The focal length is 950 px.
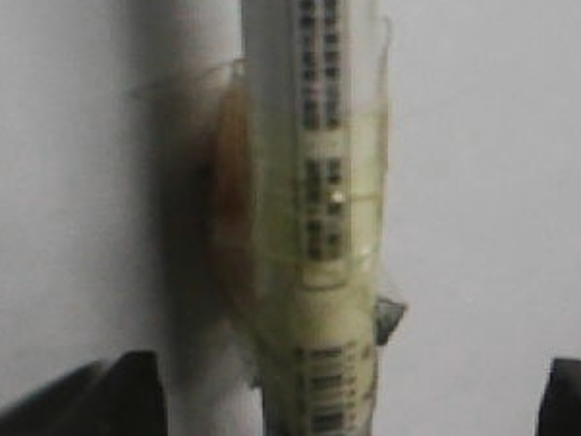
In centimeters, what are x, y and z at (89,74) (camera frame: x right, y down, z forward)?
(-2.2, -1.6, 10.6)

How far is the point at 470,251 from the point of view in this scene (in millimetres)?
164

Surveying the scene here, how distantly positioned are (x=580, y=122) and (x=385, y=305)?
2.01 inches

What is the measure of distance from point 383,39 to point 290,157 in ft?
0.105

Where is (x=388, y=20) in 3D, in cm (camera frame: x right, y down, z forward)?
(1.3, -2.7, 12.8)

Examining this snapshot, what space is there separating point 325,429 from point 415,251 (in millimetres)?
43

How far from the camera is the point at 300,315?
0.112 meters

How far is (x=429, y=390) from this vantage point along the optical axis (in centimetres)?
17.3

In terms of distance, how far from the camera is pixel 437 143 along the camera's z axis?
0.479 feet

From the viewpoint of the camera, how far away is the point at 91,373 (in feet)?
0.406

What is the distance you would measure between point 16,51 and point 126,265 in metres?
0.032

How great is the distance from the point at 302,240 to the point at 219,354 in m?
0.036

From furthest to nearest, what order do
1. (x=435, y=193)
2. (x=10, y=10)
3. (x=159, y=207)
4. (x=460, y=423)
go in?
(x=460, y=423) > (x=435, y=193) > (x=159, y=207) > (x=10, y=10)

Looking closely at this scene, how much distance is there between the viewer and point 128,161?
11.4 centimetres

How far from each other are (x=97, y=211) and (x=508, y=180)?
0.253ft

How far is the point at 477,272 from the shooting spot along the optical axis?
6.60 inches

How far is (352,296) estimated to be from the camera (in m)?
0.112

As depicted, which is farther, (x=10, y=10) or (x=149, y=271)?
(x=149, y=271)

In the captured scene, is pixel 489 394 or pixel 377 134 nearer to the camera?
pixel 377 134

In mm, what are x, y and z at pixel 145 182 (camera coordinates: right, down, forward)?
(-17, -4, 117)

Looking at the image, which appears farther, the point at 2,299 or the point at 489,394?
the point at 489,394

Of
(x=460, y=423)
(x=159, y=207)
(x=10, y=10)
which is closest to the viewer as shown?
(x=10, y=10)

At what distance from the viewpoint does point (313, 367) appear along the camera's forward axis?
0.115 meters
